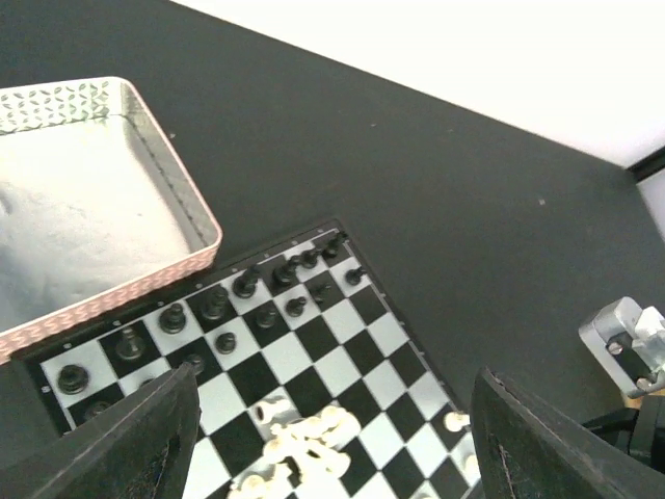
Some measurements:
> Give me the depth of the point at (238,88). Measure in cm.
45.7
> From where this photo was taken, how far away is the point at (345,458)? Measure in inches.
11.6
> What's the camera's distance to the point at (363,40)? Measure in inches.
22.0
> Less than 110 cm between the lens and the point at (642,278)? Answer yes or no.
Yes
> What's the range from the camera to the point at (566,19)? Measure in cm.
54.4
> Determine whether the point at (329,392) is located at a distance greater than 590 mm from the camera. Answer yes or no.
No
